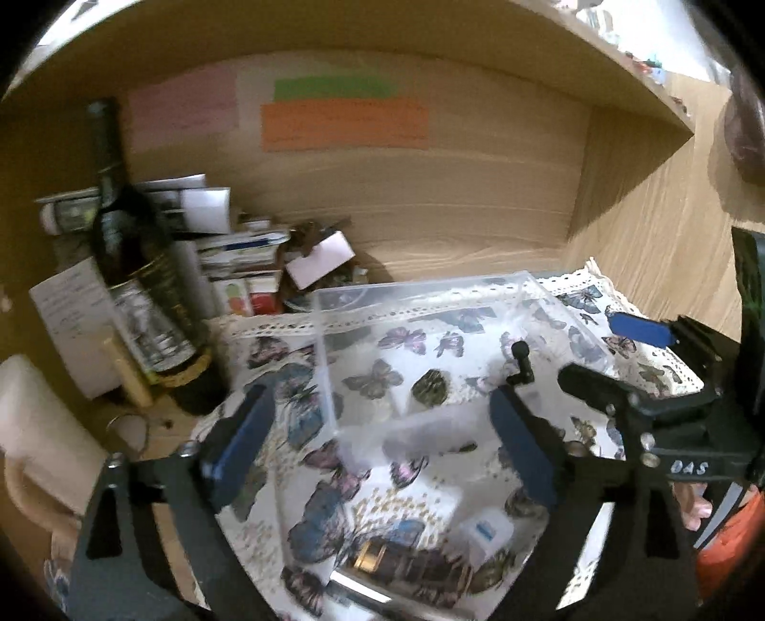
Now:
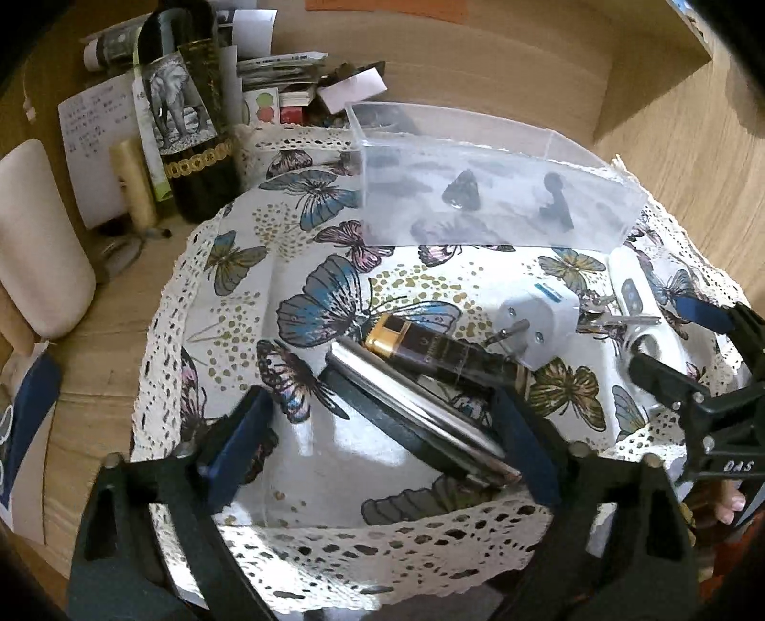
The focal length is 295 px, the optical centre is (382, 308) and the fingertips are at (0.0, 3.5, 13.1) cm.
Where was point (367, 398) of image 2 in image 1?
[359, 600]
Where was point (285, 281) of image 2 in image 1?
[287, 509]
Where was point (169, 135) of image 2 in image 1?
[151, 357]
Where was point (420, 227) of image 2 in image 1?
[391, 440]
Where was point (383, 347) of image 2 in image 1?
[366, 567]
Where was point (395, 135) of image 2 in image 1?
[361, 310]
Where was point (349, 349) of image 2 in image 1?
[344, 574]
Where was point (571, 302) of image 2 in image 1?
[504, 533]
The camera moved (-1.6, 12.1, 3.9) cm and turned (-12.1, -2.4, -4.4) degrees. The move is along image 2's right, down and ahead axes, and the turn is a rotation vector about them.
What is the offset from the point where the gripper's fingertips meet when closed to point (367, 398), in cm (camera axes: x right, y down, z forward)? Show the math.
Match in image 1: (359, 600)
Lens distortion: too large to triangulate
Depth by eye: about 11.5 cm
Right of the camera = (x - centre x) * depth / focal length = (367 - 382) * 11.5 / 295 = -0.6 cm
Down from the camera = (y - centre y) * depth / focal length = (398 - 308) * 11.5 / 295 = 3.5 cm
From the fingertips = (right, down, depth) - fingertips = (-0.6, 3.5, 11.5) - (0.0, 3.5, 13.1) = (-0.6, 0.0, -1.6) cm
Between the fingers? yes
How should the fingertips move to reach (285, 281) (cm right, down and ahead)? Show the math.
Match in image 1: (287, 509)
Lens distortion: too large to triangulate
Depth by eye: about 16.3 cm
Right of the camera: about -5.6 cm
Down from the camera: about -1.6 cm
From the fingertips = (right, down, depth) - fingertips = (-5.6, -1.6, 16.3) - (0.0, 3.5, 13.1) = (-5.6, -5.1, 3.2) cm
Between the fingers? no
